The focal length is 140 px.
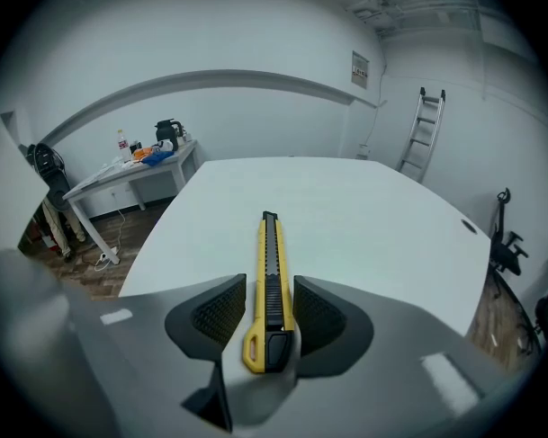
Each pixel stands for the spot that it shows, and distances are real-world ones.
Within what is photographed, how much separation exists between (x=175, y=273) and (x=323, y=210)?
21.8 centimetres

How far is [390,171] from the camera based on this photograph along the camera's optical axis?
1.540 feet

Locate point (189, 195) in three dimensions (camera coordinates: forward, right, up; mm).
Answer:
(243, -168, 45)

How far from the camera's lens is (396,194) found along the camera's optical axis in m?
0.284

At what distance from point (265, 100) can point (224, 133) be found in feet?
2.069

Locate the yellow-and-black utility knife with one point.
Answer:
(270, 250)

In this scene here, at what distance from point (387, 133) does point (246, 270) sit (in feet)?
9.489

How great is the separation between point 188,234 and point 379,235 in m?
0.266

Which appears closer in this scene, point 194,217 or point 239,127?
point 194,217

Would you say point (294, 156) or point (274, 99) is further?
point (294, 156)

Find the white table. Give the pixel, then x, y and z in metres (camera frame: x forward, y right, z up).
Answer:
[372, 219], at (0.199, 0.163, -0.003)

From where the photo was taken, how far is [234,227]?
17.7 cm

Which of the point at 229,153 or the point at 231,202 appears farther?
the point at 229,153

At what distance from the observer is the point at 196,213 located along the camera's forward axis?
0.649 ft

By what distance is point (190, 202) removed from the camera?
0.222m

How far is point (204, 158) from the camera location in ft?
4.907

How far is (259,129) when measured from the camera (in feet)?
4.875

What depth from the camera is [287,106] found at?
55.24 inches

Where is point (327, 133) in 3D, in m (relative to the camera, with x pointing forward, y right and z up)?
(1.777, 0.811, 1.293)
